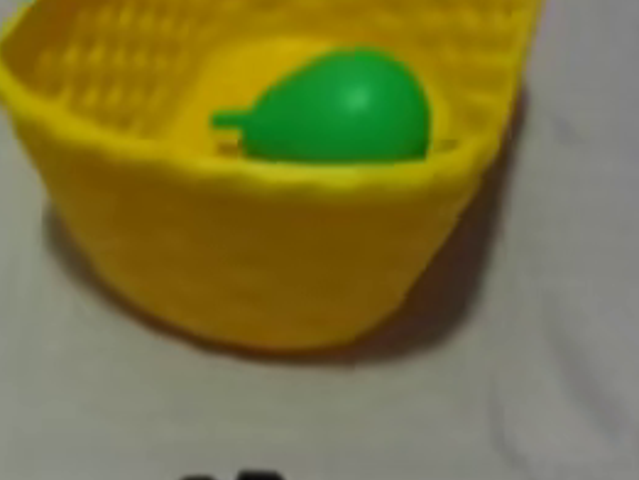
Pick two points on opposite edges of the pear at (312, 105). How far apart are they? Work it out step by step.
True size ≈ 7.6 cm
Edges: (248, 105), (429, 105)
Size in the image = 429 - 248 = 181 px
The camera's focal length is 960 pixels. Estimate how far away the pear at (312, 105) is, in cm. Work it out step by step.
Distance = focal length · true size / size in the image = 960 · 7.6 / 181 = 40.3 cm
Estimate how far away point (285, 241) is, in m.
0.294
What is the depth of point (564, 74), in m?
0.464
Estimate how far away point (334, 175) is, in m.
0.270
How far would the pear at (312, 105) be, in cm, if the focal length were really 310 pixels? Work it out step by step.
Distance = focal length · true size / size in the image = 310 · 7.6 / 181 = 13.0 cm
